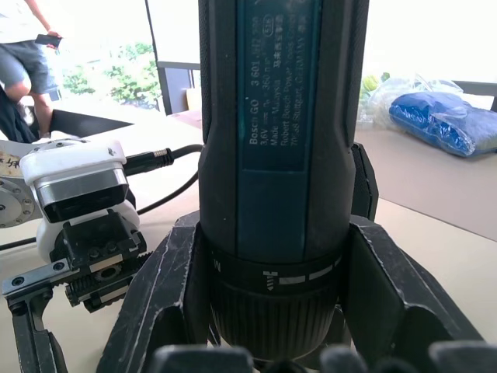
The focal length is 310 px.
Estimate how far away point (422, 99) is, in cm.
48.8
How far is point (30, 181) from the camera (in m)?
0.144
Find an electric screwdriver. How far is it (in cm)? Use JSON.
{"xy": [282, 60], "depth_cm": 5.9}
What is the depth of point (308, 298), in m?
0.073
